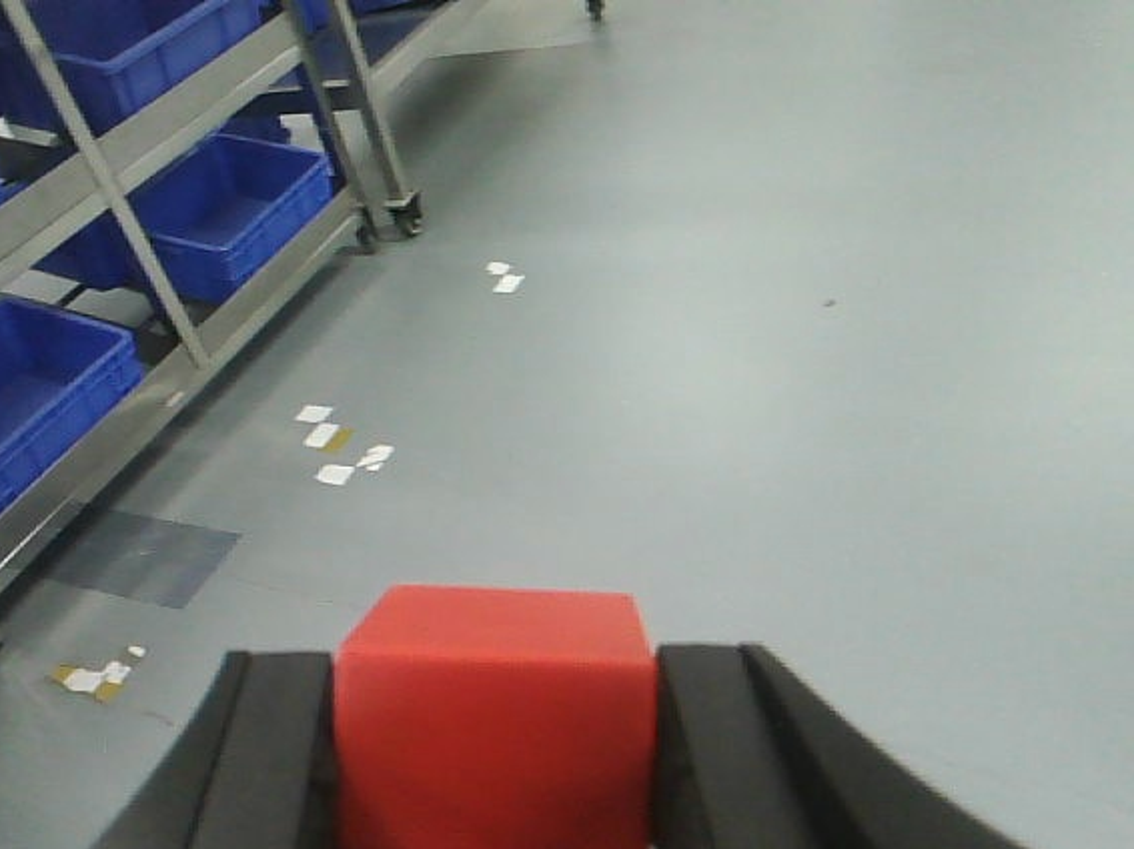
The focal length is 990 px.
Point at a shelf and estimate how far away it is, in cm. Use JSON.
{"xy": [153, 143], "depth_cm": 155.9}
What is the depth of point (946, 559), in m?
1.357
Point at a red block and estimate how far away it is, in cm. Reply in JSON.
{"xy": [495, 783], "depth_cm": 10.4}
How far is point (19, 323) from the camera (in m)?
1.530
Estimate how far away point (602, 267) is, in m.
2.113
